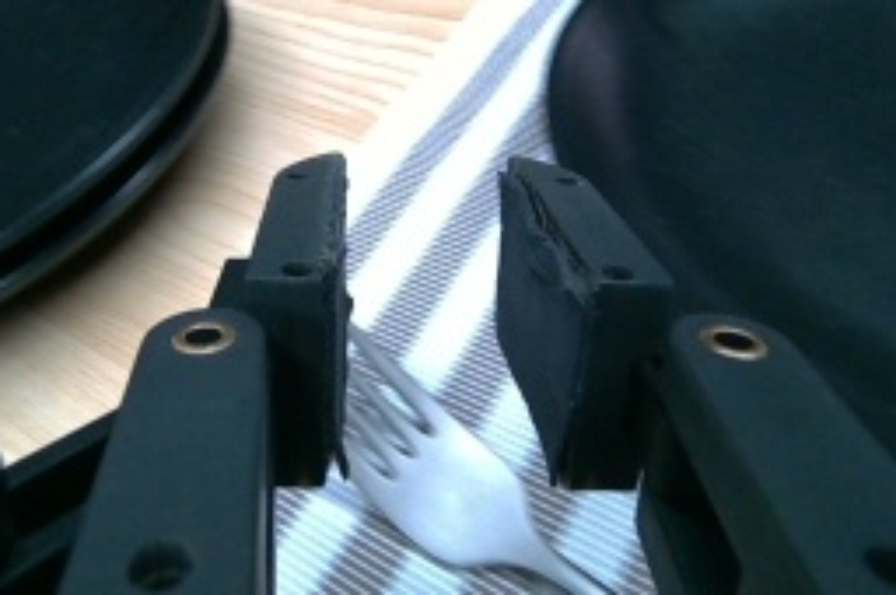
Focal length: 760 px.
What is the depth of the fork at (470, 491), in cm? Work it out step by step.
Actual span ≈ 2.2 cm
Edges: (420, 546), (501, 459)
Apparent span = √((501 − 420)² + (546 − 459)²) = 119 px
Distance = focal length × actual span ÷ apparent span = 760 × 2.2 ÷ 119 = 14.1 cm
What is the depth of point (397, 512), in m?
0.14
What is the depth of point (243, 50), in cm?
27.4
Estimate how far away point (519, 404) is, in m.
0.16
